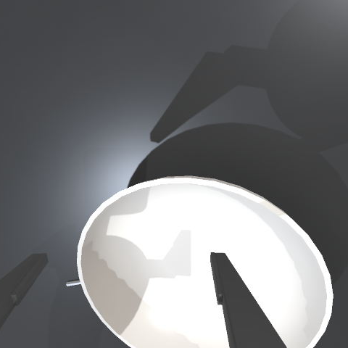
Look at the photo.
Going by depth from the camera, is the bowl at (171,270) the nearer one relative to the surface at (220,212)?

nope

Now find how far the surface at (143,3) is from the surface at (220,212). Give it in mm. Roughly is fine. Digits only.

135

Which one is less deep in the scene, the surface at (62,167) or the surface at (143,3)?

surface at (143,3)

